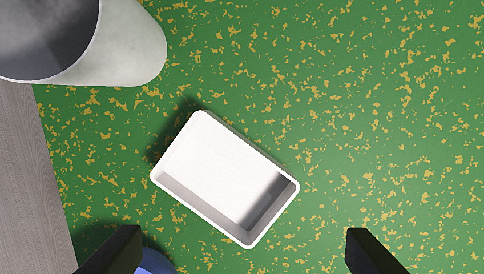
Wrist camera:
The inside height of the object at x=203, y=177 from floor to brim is 1.8 inches.
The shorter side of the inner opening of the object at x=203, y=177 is 4.4 inches.
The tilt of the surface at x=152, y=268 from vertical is 2 deg.
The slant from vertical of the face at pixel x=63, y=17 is 3 deg.
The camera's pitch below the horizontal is 83 deg.
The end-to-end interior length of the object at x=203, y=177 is 6.7 inches.
